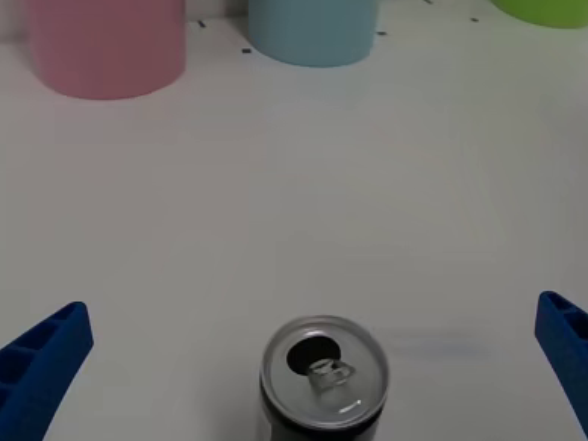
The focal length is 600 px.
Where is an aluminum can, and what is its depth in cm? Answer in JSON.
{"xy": [322, 425], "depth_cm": 22.2}
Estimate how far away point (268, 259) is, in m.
0.419
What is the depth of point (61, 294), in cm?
37.8
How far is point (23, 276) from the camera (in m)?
0.389
